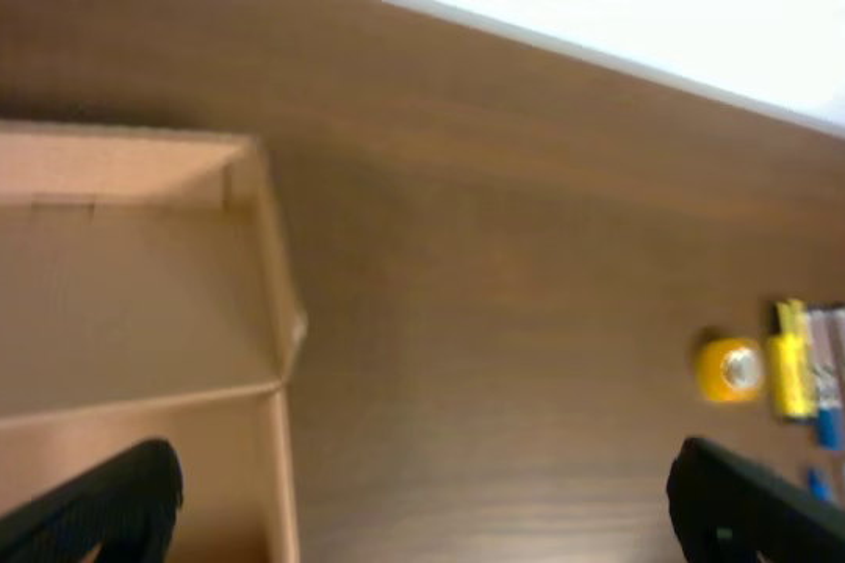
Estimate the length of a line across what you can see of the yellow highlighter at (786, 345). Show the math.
Real size ≈ 11.1 cm
Edges: (781, 303), (797, 419)
Size in pixels = √((797 - 781)² + (419 - 303)²) = 117 px
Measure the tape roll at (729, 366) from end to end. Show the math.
Real size ≈ 6.0 cm
Edges: (698, 369), (762, 369)
Size in pixels = 762 - 698 = 64 px
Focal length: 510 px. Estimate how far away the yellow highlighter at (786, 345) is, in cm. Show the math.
Depth = focal length · real size / size in pixels = 510 · 11.1 / 117 = 48.4 cm
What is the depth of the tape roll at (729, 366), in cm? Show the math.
Depth = focal length · real size / size in pixels = 510 · 6.0 / 64 = 47.8 cm
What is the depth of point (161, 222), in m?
0.297
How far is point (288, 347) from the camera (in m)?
0.235
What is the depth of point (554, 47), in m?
0.472
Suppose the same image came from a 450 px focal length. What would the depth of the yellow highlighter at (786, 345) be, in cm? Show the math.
Depth = focal length · real size / size in pixels = 450 · 11.1 / 117 = 42.7 cm
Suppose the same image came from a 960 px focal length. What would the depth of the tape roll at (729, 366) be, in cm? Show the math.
Depth = focal length · real size / size in pixels = 960 · 6.0 / 64 = 90.0 cm
